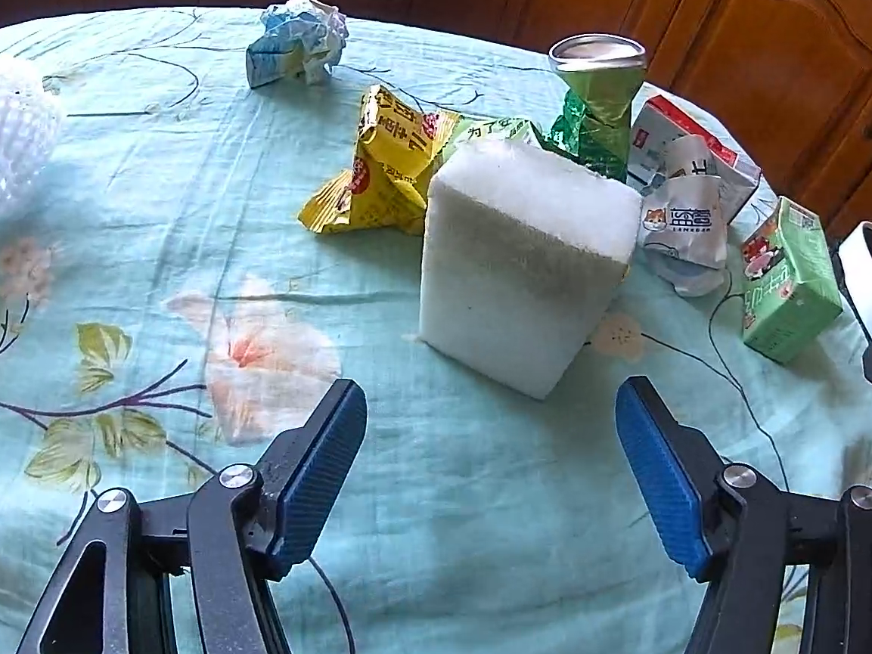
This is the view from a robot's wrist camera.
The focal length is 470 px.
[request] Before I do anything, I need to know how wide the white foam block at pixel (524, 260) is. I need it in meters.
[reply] 0.047 m
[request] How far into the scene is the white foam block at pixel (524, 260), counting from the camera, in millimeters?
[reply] 105 mm
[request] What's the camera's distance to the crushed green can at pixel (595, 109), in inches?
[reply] 7.6 in
